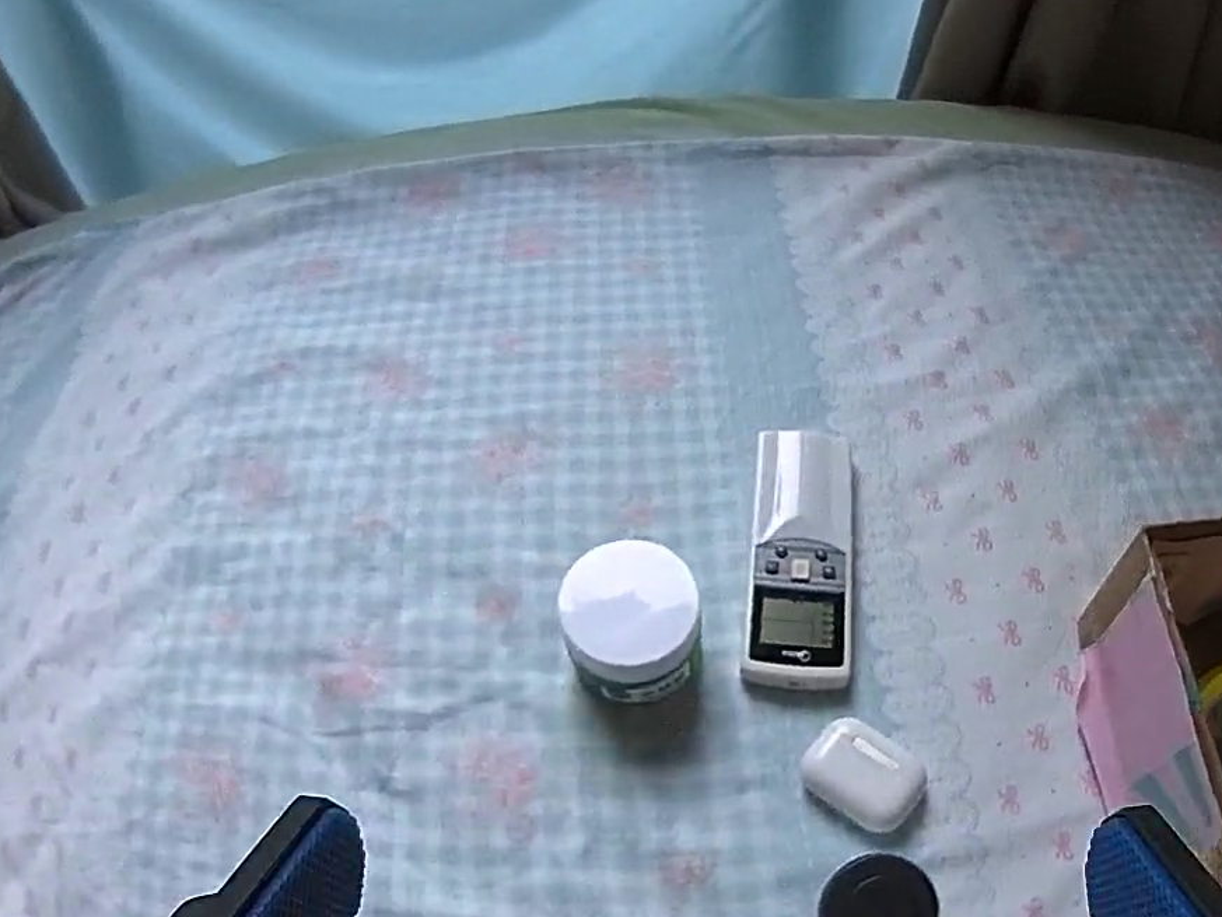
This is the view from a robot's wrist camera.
What would you say the width of the white earbud case is, in m? Just the number.
=> 0.061
Which of the two, the screen or the cardboard box, is further from the camera?
=> screen
Can you tell me whether the small black-lidded jar at (876, 913) or the white earbud case is closer to the camera?
=> small black-lidded jar
how far away is the blue checked sheet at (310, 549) from the camera in this shot
Use m. Just the number.
=> 0.474
What's the distance from my viewpoint to the white-lidded jar at (631, 622), in m? Just the number.
=> 0.404
